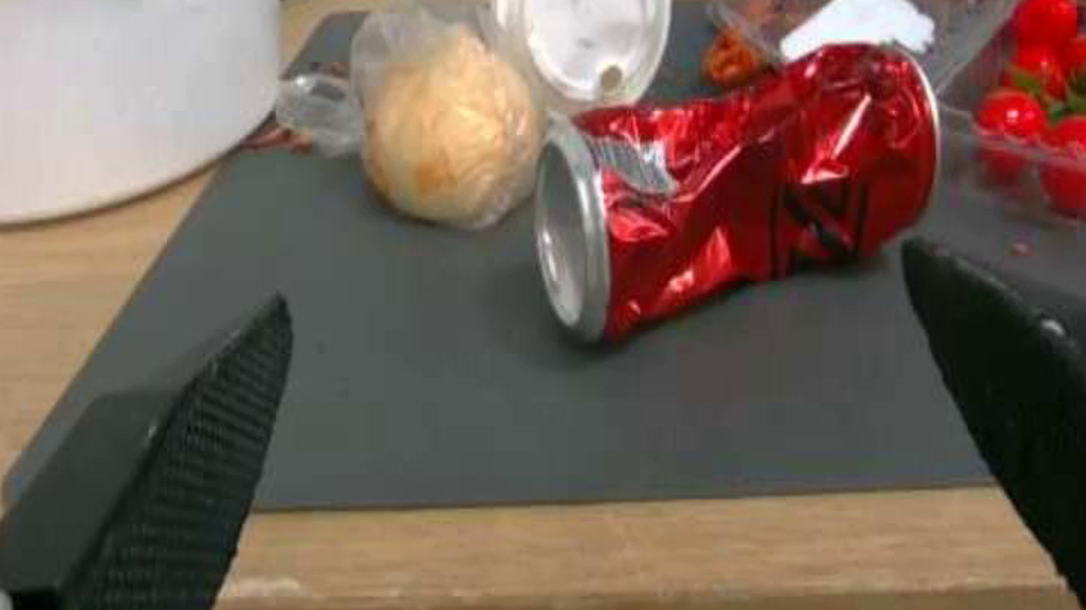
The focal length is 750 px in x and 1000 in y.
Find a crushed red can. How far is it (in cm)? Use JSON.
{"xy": [781, 176], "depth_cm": 24.9}
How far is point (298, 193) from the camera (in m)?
0.339
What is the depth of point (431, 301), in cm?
27.1
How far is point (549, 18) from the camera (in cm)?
34.8
